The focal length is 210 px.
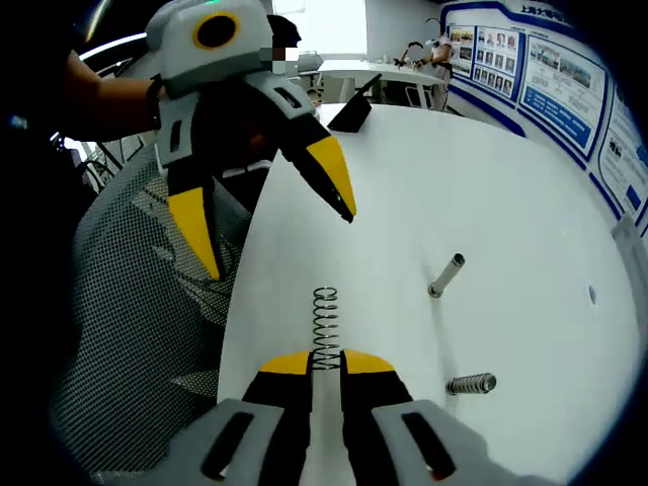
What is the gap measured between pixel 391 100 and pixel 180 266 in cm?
273.1

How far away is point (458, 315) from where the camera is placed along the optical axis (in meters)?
0.18

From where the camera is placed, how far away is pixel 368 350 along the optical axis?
0.17 metres

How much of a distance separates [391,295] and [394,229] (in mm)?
86

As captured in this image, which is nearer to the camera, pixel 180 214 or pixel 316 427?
pixel 180 214

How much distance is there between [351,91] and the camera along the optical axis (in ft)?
6.67

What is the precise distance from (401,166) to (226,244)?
0.30 m

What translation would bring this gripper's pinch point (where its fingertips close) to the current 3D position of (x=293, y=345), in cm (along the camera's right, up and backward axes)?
(-3.5, -2.4, -4.9)

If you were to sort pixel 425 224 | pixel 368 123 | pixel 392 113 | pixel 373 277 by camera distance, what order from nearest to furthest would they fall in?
1. pixel 373 277
2. pixel 425 224
3. pixel 368 123
4. pixel 392 113

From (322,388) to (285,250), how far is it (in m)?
0.15

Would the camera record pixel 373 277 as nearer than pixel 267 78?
No

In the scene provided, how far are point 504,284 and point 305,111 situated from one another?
0.27 m

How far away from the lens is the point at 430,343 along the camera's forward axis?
0.543ft

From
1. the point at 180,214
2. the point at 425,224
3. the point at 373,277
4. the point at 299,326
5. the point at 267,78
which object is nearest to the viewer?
the point at 180,214

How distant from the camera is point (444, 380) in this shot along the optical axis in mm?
143

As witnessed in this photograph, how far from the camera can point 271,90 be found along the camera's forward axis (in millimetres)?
112

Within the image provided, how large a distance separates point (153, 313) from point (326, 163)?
21.6 cm

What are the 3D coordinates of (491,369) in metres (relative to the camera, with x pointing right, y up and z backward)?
(0.161, -0.118, -0.138)

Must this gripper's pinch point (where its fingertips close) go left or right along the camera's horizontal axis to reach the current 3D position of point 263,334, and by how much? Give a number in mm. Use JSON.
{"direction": "left", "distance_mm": 64}

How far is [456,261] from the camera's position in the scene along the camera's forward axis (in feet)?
0.49

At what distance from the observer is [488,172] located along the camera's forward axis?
0.33 metres

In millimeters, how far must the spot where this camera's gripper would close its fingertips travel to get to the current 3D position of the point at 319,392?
63

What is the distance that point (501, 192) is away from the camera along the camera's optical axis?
0.29 meters

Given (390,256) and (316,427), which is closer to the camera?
(316,427)

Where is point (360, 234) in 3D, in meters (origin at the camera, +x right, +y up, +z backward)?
(0.038, 0.018, -0.244)

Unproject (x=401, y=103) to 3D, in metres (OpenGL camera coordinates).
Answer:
(0.853, 1.691, -1.942)

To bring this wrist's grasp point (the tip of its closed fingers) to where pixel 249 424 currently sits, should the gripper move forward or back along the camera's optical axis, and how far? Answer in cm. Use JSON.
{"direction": "back", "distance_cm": 7.9}
